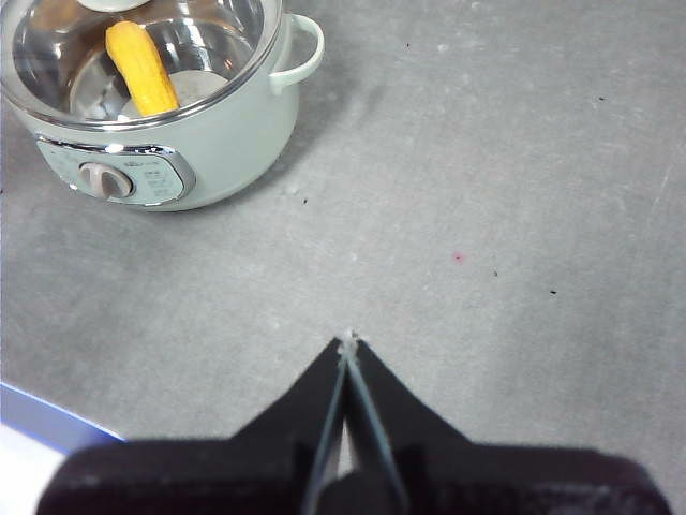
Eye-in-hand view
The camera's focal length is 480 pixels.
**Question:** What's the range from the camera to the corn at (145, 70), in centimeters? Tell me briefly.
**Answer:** Roughly 44 cm.

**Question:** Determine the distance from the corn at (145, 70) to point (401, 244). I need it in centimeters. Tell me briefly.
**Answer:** Straight line: 28 cm.

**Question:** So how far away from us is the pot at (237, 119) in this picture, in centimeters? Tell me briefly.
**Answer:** 39 cm or so.

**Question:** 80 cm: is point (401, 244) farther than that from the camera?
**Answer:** nope

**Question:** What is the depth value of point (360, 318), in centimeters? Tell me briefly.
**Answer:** 43 cm, roughly.

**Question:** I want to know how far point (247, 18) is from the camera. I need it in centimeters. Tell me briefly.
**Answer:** Depth: 46 cm.

